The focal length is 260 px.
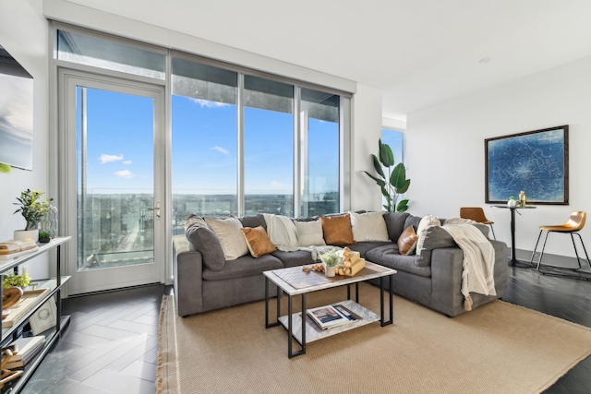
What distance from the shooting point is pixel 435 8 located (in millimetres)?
2738

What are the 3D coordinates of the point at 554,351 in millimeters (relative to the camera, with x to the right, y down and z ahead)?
(1763, 1050, 1795)

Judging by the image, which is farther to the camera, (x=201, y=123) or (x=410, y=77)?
(x=410, y=77)

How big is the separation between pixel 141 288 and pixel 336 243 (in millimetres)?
2414

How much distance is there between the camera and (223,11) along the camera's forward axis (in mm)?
2811

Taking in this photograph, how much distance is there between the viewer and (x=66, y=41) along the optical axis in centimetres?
284

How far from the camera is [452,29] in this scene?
10.2 feet

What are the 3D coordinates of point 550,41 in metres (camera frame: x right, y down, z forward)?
(3.30, -2.02, 3.41)

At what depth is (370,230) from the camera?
12.1ft

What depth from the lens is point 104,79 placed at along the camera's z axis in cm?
295

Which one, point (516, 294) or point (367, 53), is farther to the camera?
point (367, 53)

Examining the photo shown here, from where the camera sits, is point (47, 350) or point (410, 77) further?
point (410, 77)

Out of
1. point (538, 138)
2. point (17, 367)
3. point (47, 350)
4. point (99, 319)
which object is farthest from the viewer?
point (538, 138)

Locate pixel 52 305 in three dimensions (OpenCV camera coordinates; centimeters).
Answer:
(-191, 85, 206)

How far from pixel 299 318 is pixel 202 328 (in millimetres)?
795

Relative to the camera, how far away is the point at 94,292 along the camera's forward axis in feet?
9.50

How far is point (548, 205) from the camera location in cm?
421

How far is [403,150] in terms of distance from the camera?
7082 millimetres

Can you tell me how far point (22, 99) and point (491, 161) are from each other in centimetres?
646

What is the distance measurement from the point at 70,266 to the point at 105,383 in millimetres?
1862

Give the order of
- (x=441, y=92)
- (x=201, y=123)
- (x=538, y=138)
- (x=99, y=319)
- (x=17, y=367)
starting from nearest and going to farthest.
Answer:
(x=17, y=367) → (x=99, y=319) → (x=201, y=123) → (x=538, y=138) → (x=441, y=92)

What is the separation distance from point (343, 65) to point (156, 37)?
2.53 metres

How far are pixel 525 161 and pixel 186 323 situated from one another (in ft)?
18.3
